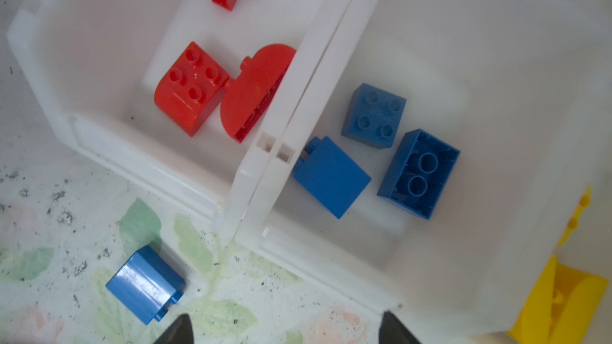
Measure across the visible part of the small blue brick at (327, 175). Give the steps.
Physical span ~ 3.1 cm
Opposite edges: (311, 194), (347, 155)
Apparent span = sqrt((347 - 311)**2 + (194 - 155)**2) = 53 px
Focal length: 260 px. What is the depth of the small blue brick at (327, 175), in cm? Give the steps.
Distance = focal length * physical span / apparent span = 260 * 3.1 / 53 = 15.2 cm
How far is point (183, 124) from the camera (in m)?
0.17
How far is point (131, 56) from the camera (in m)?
0.18
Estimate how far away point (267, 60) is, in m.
0.17
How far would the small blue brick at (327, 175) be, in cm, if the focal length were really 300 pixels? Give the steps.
Distance = focal length * physical span / apparent span = 300 * 3.1 / 53 = 17.5 cm
